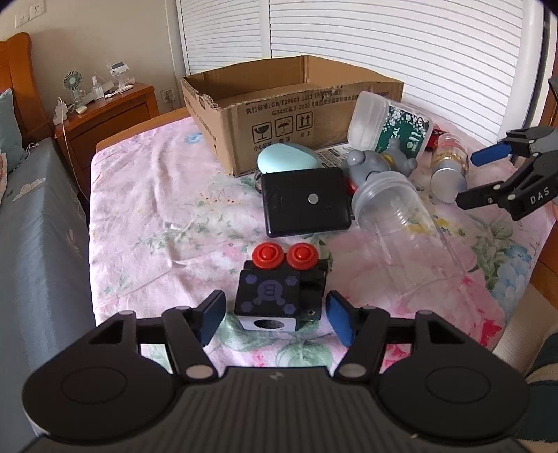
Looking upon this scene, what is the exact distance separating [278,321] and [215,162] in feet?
0.694

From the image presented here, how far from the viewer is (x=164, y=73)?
1217 mm

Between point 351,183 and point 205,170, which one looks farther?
point 205,170

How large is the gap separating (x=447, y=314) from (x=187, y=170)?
288 millimetres

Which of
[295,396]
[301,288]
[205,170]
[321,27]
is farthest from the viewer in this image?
[321,27]

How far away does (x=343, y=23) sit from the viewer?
509 millimetres

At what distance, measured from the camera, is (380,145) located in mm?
249

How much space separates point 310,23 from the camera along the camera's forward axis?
574 mm

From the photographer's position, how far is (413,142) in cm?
24.5

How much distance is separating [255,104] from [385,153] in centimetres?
12.8

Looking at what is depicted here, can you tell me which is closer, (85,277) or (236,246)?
(236,246)

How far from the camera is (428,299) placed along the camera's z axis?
0.158m

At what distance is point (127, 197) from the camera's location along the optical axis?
254mm

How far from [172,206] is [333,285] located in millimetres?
165

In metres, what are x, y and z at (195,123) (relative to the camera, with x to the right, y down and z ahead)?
(-0.127, -0.172, 0.368)

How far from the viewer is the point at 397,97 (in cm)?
28.3

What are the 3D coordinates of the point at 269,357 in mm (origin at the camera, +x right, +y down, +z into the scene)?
(-4, 73, 141)

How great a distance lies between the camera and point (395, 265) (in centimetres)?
18.1

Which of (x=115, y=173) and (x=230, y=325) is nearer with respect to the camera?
(x=230, y=325)

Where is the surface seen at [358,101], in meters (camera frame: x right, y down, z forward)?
(0.090, -0.146, 0.251)

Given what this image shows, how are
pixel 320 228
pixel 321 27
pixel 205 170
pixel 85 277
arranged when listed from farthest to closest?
pixel 321 27 > pixel 85 277 > pixel 205 170 > pixel 320 228

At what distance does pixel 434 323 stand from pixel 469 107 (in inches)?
23.59
